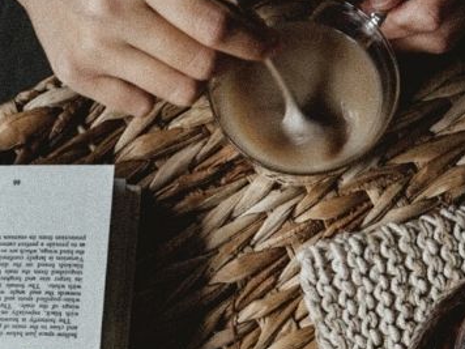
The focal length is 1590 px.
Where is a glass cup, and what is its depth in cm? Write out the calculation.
Position in the image: (318, 85)
Endpoints: (239, 150), (382, 20)
Apparent size = sqrt((382 - 239)^2 + (150 - 20)^2) = 193 px
Physical size ≈ 9.1 cm
Depth = focal length * physical size / apparent size = 1590 * 9.1 / 193 = 75.0 cm
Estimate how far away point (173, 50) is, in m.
0.71
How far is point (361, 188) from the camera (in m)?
0.77
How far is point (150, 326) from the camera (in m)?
0.78
